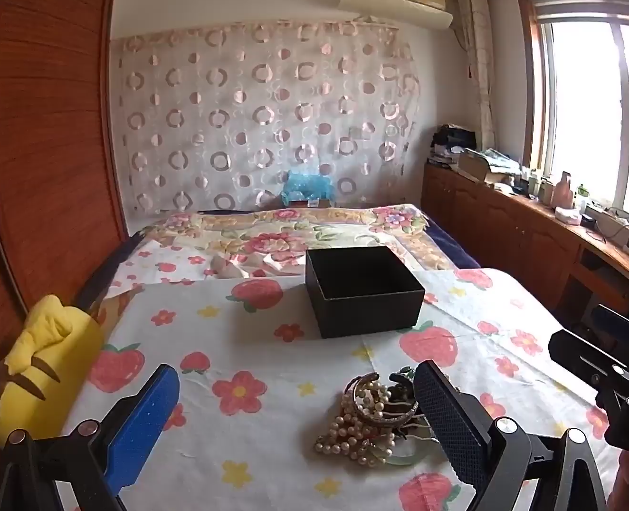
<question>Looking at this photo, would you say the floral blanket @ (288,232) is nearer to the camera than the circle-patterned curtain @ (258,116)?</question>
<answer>Yes.</answer>
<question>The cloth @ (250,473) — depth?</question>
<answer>18.0 centimeters, roughly.</answer>
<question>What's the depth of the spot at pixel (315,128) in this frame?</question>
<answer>About 202.5 centimeters from the camera.</answer>
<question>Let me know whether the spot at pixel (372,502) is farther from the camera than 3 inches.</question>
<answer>Yes.</answer>
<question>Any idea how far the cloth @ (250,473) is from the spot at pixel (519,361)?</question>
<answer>Around 33.6 centimeters.</answer>
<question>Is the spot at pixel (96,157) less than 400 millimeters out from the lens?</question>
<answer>No.</answer>
